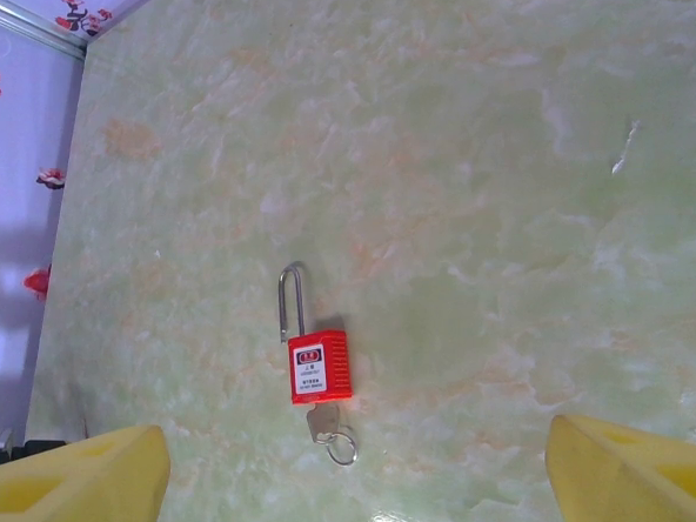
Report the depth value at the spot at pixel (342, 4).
369 mm.
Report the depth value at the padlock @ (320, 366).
300 mm.
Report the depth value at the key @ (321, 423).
299 mm.
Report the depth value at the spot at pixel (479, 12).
289 mm.
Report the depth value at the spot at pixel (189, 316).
436 mm.
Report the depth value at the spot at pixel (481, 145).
275 mm.
